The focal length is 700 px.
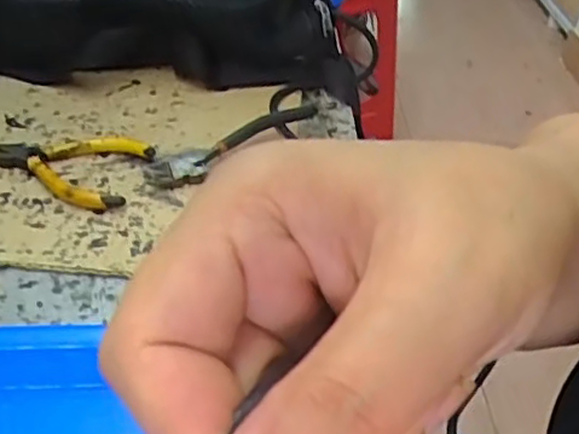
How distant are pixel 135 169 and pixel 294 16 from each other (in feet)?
0.562

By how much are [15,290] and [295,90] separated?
26.6 centimetres

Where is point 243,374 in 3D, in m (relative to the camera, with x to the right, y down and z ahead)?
(-0.009, 0.030, 0.132)

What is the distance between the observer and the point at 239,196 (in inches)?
5.25

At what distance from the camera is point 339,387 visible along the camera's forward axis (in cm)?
11.5

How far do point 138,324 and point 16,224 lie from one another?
12.85 inches

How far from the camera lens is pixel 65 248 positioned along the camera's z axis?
1.321 feet

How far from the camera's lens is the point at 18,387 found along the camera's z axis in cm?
30.7

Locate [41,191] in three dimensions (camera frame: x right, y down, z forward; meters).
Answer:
(-0.158, -0.016, 0.441)

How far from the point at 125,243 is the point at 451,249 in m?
0.307

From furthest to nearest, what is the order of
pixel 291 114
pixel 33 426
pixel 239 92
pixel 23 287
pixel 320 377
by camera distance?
1. pixel 239 92
2. pixel 291 114
3. pixel 23 287
4. pixel 33 426
5. pixel 320 377

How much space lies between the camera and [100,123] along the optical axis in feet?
1.654

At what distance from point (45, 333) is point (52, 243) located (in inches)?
3.77

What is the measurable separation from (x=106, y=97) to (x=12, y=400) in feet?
0.951

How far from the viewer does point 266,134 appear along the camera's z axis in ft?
1.610

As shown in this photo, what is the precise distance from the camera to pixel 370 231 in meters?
0.136

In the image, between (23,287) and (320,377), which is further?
(23,287)

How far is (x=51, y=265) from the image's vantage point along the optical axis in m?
0.391

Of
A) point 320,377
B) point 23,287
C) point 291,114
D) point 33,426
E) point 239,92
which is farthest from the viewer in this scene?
point 239,92

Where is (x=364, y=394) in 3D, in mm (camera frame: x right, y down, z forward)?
(12, 29, 114)

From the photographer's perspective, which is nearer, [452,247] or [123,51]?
[452,247]

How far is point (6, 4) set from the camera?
541 millimetres
